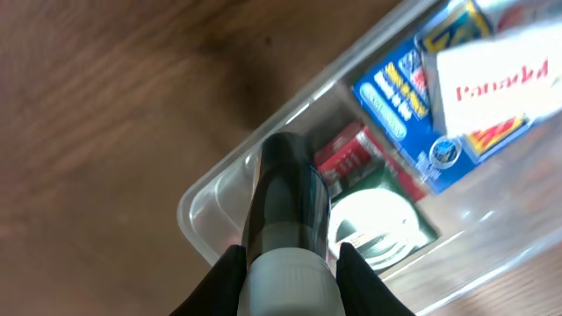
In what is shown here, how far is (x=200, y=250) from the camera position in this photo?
10.41 inches

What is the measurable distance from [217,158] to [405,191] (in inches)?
5.82

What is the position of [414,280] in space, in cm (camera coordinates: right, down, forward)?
(11.8, 10.9, 25.5)

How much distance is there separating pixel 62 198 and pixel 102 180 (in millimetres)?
47

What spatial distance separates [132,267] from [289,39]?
0.836 ft

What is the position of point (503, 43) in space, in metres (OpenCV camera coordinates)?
(0.118, -0.062, 0.150)

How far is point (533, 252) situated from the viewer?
23.9 cm

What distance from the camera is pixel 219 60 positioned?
0.221 m

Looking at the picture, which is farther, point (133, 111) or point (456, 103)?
point (133, 111)

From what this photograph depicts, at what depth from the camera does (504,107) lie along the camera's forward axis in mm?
160

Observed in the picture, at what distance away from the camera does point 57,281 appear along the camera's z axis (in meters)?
0.288

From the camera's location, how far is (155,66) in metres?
0.227

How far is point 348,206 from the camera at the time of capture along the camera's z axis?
0.176 metres

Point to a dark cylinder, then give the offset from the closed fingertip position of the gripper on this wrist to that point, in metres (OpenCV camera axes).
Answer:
(285,183), offset (0.002, -0.024, 0.015)

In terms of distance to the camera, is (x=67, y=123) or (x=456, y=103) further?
(x=67, y=123)

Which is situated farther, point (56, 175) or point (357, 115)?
point (56, 175)

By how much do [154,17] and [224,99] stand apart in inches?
3.18

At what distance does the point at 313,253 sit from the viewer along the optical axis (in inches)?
3.20
